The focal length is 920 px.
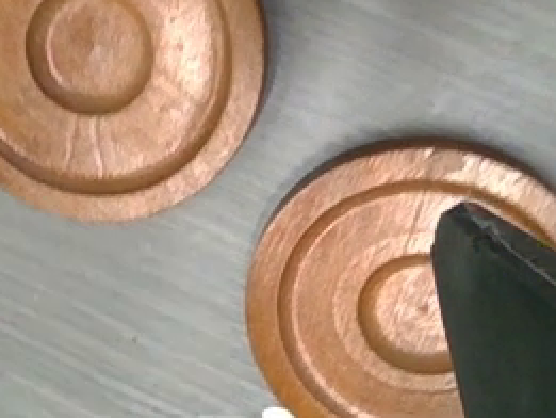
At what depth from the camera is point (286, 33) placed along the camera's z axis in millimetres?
272

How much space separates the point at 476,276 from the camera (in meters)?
0.131

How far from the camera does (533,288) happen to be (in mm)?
110

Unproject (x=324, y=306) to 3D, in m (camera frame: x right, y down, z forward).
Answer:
(0.014, 0.029, 0.293)

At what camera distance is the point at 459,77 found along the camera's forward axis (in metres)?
0.270

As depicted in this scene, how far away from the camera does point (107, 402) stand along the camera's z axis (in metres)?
0.328

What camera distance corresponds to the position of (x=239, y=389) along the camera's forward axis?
0.319 m

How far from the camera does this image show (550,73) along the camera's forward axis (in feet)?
0.875

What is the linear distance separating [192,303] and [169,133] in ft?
0.204

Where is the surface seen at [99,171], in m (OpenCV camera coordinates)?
(-0.056, -0.012, 0.286)

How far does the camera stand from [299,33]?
27.1cm

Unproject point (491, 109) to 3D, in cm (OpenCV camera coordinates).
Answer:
(6.1, -2.9, 27.3)

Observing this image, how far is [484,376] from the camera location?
0.128m

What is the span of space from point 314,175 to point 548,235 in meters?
0.069
